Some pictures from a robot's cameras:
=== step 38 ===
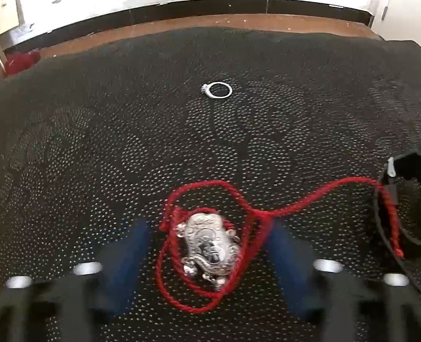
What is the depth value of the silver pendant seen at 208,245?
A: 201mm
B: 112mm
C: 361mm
B
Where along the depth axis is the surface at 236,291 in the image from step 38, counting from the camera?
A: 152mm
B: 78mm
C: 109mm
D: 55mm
C
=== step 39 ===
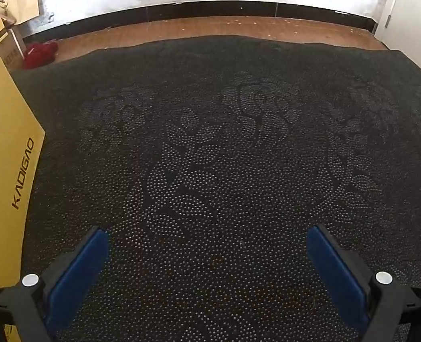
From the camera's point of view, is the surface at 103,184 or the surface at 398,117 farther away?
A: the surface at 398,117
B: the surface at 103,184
A
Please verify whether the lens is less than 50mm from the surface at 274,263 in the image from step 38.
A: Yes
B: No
B
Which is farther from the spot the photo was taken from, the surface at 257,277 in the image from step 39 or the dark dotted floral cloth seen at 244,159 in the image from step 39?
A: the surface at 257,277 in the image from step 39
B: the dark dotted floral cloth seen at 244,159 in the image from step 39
B
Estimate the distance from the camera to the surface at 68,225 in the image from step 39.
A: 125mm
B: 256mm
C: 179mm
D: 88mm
C
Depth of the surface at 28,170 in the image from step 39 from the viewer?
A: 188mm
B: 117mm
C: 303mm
A
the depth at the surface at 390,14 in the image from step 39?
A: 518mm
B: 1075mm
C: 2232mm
B
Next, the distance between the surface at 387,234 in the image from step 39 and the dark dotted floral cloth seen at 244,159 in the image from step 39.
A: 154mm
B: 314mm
A
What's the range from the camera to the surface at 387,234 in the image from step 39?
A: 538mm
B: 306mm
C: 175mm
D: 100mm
C
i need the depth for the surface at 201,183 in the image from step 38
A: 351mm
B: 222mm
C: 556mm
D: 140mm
D
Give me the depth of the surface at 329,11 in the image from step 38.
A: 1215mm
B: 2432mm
A
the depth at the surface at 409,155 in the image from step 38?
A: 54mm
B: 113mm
B
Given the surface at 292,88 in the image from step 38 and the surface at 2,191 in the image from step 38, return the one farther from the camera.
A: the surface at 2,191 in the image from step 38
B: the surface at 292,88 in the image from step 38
B
